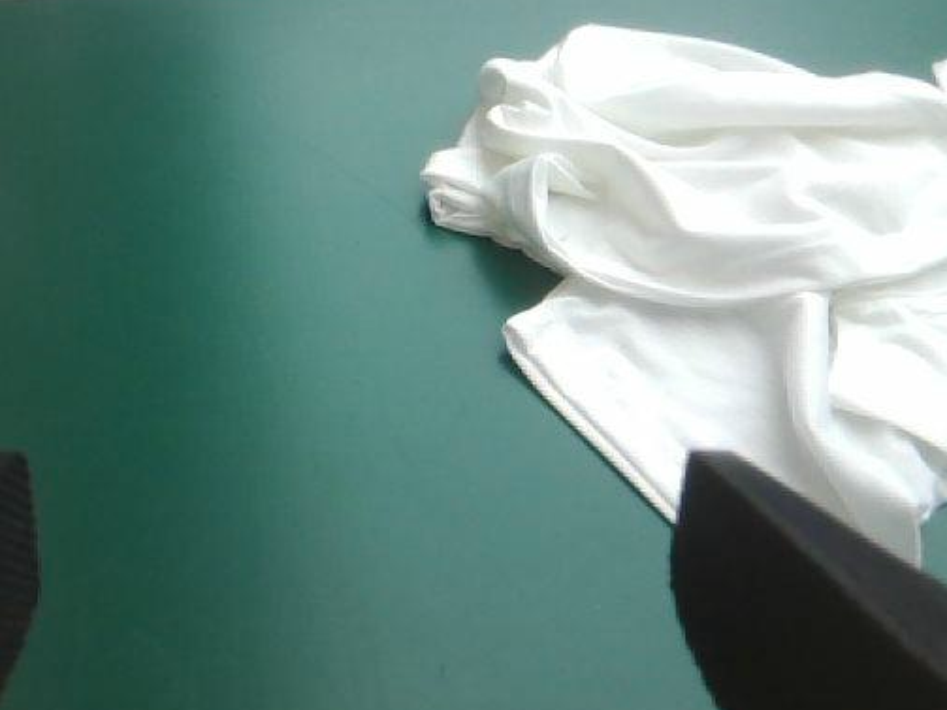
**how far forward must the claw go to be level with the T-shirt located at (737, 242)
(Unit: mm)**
286mm

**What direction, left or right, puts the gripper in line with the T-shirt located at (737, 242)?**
right

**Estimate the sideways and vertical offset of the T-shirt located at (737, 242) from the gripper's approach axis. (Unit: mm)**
right 170mm; down 62mm

